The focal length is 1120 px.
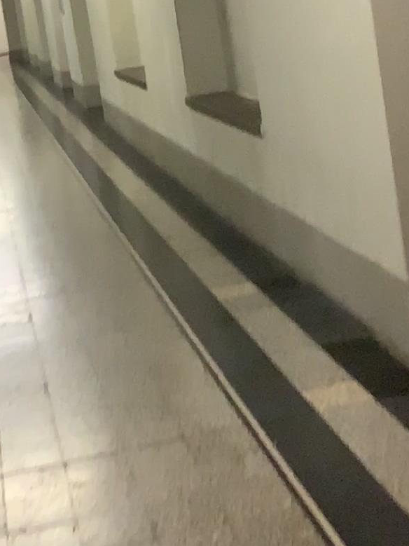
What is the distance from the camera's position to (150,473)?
3528mm

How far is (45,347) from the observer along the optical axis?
4800 mm

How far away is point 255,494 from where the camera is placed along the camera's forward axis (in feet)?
10.9

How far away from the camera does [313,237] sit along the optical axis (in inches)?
193

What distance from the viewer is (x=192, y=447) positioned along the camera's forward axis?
12.1 ft

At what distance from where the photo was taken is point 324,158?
179 inches

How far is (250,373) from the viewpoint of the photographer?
13.8 feet
